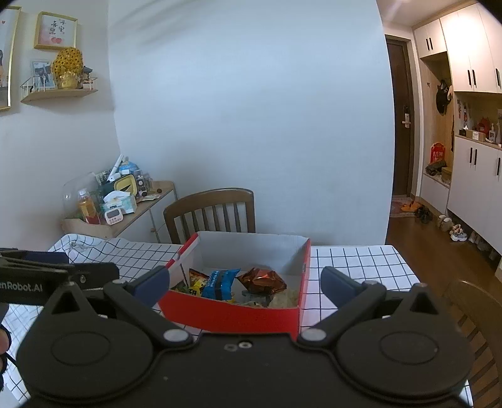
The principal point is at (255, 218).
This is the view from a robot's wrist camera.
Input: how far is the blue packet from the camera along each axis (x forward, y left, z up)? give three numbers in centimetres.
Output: (41.8, 5.1, -13.9)
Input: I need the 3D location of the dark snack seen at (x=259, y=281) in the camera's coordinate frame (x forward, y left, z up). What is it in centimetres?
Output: (41.6, -2.3, -12.4)
